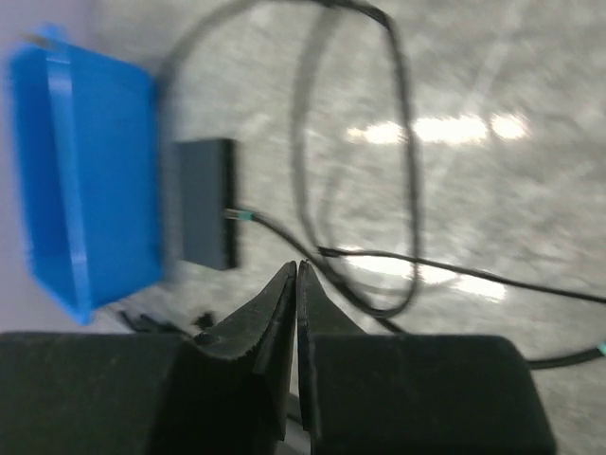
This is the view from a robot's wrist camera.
1. how far is pixel [447, 24] from pixel [365, 112] in real life
(Unit: meters) Answer in a sentence.
Taking depth into account, pixel [365, 112] and pixel [447, 24] are 0.089 metres apart.
2. Compare pixel [110, 33] with pixel [158, 379]: which one is closer to the camera? Answer in a sentence.
Between pixel [110, 33] and pixel [158, 379], the one that comes first in depth is pixel [158, 379].
3. how far between pixel [16, 63] and pixel [188, 77]
(Unit: meters) Tell me briefly.
Straight-line distance, pixel [16, 63] to pixel [188, 77]: 0.331 metres.
4. quick check: pixel [188, 77] or pixel [447, 24] closer to cam? Answer in a sentence.
Depth-wise, of pixel [188, 77] and pixel [447, 24], the nearer is pixel [447, 24].
5. Along the viewing direction, how far away is pixel [556, 423], in meters? Answer in a sentence.
Pixel [556, 423] appears at a camera distance of 0.250 metres.
6. what depth is pixel [365, 112] at
(Unit: meters) Answer in a sentence.
Pixel [365, 112] is at a depth of 0.324 metres.
7. Depth estimate for pixel [16, 63], please. (Unit: meters) Answer in a sentence.
Pixel [16, 63] is at a depth of 0.593 metres.
